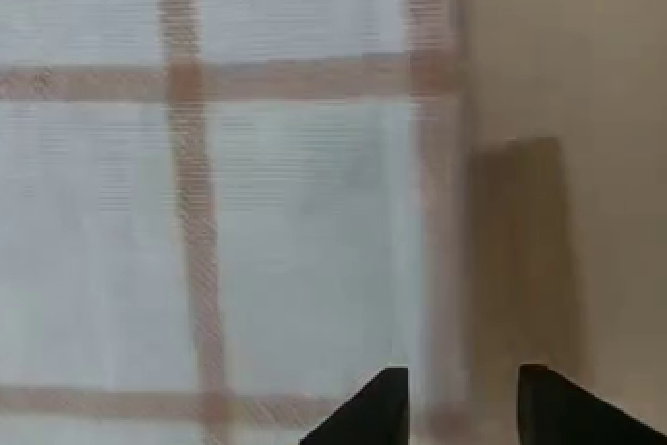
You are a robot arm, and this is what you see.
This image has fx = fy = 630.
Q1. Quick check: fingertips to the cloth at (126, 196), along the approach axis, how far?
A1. About 2.7 centimetres

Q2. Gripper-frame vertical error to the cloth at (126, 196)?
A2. Up by 3.1 centimetres

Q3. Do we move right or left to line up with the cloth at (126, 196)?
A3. Left

